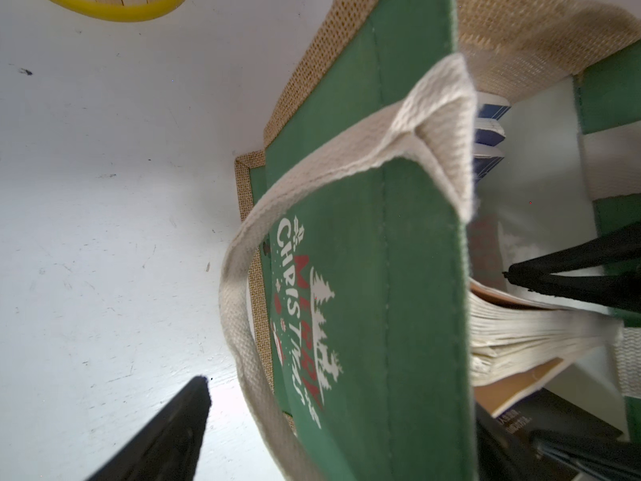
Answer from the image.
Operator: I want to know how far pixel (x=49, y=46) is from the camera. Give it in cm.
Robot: 21
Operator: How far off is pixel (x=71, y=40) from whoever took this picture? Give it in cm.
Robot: 21
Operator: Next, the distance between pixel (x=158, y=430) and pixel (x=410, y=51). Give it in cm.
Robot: 12
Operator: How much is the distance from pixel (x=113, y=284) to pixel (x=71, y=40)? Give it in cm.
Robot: 19
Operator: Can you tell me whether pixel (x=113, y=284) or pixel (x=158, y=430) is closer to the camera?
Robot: pixel (x=158, y=430)
